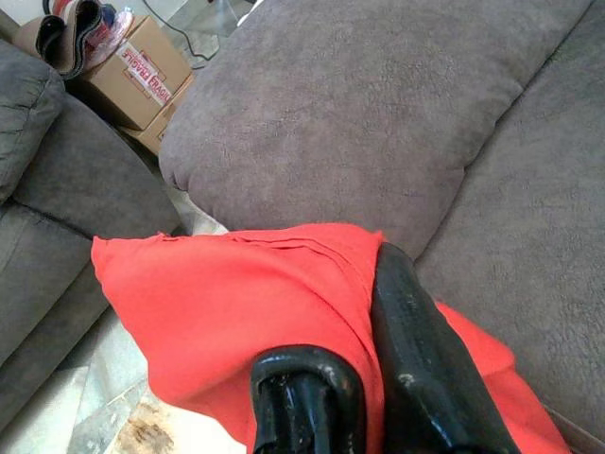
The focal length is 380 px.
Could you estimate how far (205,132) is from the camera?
32.5 cm

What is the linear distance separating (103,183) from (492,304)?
796 millimetres

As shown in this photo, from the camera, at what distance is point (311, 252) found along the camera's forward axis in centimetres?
7.5

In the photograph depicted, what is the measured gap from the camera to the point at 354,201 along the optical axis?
0.950 ft

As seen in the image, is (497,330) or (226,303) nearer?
(226,303)

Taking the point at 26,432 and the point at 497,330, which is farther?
the point at 26,432

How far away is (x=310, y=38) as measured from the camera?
32.1 centimetres

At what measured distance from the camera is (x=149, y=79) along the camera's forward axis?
0.980 m

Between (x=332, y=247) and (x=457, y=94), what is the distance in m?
0.292

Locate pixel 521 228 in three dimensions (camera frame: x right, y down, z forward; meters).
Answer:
(0.183, 0.004, 0.314)

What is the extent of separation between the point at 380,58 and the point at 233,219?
0.177m

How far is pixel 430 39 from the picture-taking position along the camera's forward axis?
1.030 feet

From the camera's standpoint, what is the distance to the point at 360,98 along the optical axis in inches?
11.74

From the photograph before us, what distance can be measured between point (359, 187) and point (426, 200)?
0.063 meters

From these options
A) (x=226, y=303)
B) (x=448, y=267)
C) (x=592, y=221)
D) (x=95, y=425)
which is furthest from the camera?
(x=95, y=425)

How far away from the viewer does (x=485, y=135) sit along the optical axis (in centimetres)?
34.1

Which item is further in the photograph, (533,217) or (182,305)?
(533,217)

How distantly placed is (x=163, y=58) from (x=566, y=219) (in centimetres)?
98.4

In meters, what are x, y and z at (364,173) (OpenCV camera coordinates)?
(0.049, -0.038, 0.291)

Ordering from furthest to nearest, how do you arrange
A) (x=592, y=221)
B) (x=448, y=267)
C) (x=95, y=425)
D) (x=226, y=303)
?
(x=95, y=425) → (x=448, y=267) → (x=592, y=221) → (x=226, y=303)

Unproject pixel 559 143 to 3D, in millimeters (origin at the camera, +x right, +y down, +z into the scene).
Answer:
(223, -69, 326)

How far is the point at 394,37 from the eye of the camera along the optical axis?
12.26 inches

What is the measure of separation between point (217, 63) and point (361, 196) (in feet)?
0.632
